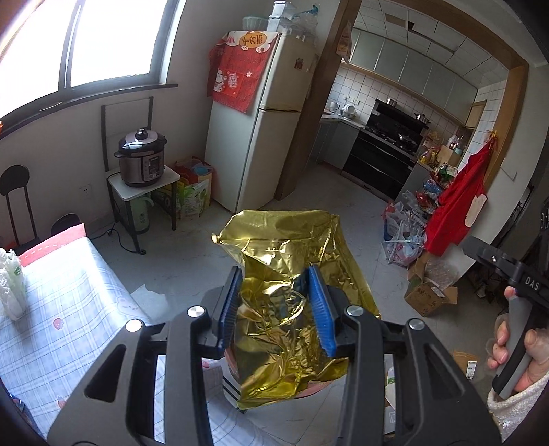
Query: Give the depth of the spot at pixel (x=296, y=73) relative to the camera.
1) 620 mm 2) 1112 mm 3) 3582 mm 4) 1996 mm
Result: 2
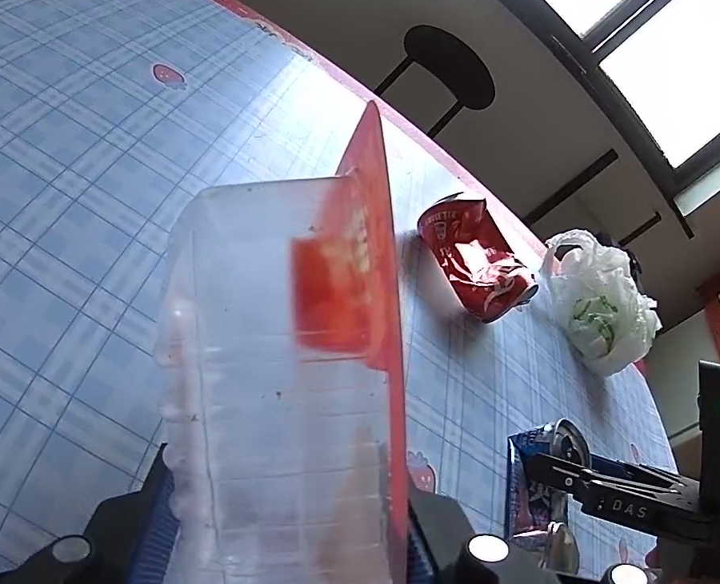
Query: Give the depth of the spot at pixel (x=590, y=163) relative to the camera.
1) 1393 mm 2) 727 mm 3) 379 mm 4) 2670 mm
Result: 1
